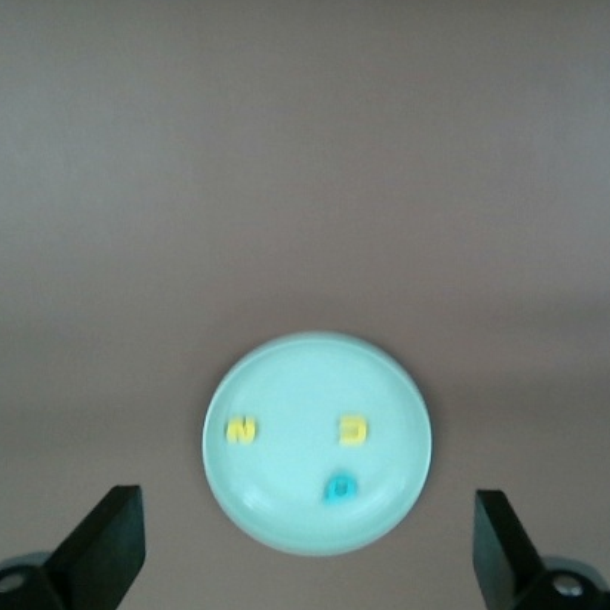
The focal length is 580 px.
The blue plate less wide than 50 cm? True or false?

true

